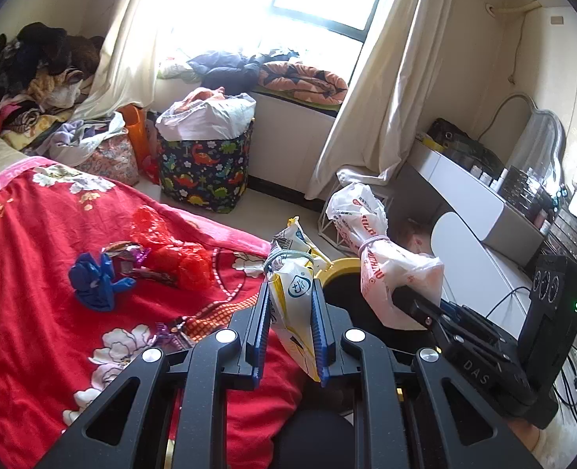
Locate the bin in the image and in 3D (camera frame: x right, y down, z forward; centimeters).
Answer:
(338, 264), at (8.7, 5.2, 41.1)

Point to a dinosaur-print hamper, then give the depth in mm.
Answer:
[206,172], 1115 mm

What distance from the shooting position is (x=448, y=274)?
25.75 inches

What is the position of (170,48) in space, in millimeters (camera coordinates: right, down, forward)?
(-882, -1387, 1241)

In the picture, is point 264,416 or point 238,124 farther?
point 238,124

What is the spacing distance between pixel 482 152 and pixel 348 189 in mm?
1337

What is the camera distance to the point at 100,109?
100.7cm

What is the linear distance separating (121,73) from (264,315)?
1.779m

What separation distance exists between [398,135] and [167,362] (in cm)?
128.0

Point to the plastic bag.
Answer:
(389,270)

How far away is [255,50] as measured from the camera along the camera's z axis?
4.172ft

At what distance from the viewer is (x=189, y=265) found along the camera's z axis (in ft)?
0.904

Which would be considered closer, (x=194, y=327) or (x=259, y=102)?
(x=194, y=327)

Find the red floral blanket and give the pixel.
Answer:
(31, 278)

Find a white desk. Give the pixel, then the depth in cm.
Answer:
(468, 203), 63.5 cm

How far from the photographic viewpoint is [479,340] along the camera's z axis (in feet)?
0.363

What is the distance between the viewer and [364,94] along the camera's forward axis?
3.482 feet

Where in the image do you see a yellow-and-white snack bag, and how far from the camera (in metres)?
(291, 298), 0.109 metres

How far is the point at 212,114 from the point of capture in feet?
3.139

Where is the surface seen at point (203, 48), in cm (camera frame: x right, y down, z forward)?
(-62.9, -137.2, 131.2)

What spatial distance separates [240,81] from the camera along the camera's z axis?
1180 millimetres

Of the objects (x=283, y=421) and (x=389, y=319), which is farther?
(x=283, y=421)

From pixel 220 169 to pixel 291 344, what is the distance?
1.132 metres
